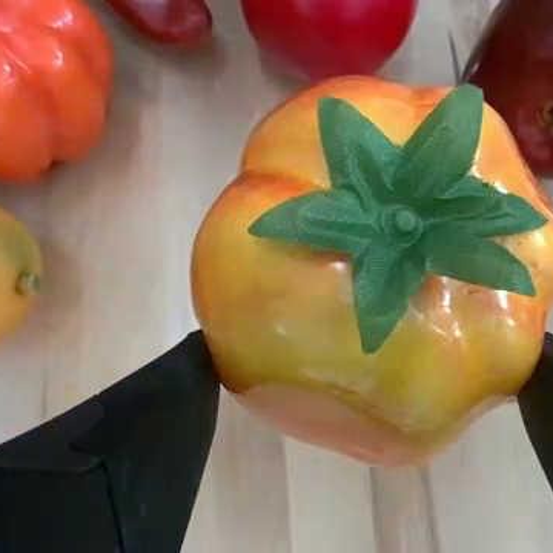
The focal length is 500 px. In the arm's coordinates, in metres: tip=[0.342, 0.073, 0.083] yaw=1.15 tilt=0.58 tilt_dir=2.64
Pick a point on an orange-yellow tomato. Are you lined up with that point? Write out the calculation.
Orange-yellow tomato: pixel (380, 261)
Going straight down, the gripper lands at: (380, 357)
Error right in the image ≈ -0.005 m
Error up in the image ≈ 0.013 m
Image right, in the arm's axes = (cos(yaw), sin(yaw)) = (cos(1.15), sin(1.15)) = (0.408, 0.913)
Image up, in the arm's axes = (-sin(yaw), cos(yaw)) = (-0.913, 0.408)
Move = error right × image right + error up × image up = -0.005 × (0.408, 0.913) + 0.013 × (-0.913, 0.408) = (-0.014, 0.001) m
Target = tip + move = (0.342, 0.073) + (-0.014, 0.001) = (0.328, 0.074) m
Length of the move = √((-0.014)² + 0.001²) = 0.014 m
Lined up (within 0.02 m)? 0.014 < 0.02, so yes
